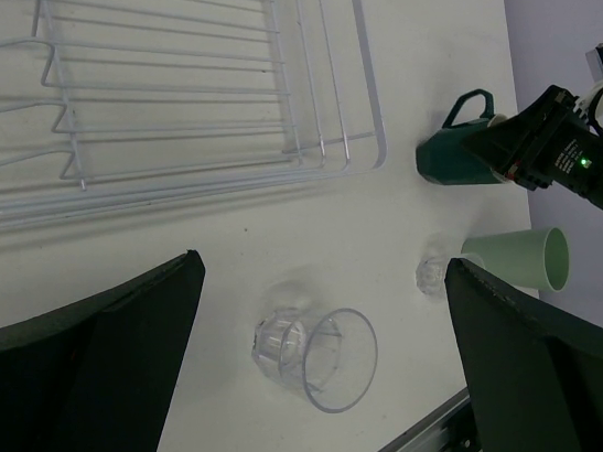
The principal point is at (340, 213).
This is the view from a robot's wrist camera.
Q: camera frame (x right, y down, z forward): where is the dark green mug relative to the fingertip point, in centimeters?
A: (13.6, -8.3, 39.4)
